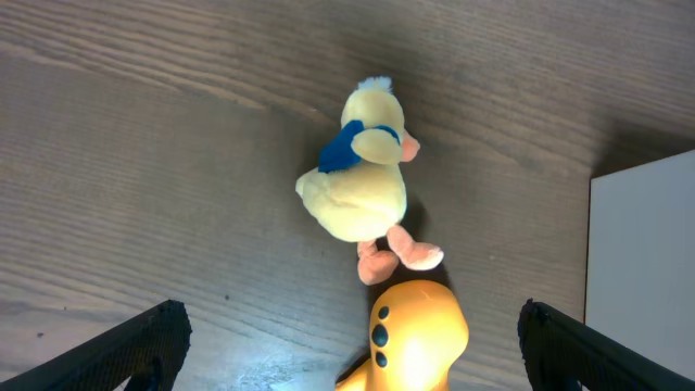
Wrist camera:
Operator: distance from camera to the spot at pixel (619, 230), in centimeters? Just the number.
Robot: 27
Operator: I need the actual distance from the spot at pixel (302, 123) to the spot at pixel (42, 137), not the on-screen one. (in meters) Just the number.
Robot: 0.21
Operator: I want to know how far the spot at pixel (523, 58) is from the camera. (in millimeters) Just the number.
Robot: 321
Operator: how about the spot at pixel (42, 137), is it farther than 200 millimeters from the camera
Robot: Yes
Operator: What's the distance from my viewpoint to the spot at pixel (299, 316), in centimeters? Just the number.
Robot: 27
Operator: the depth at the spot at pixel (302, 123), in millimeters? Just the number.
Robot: 299
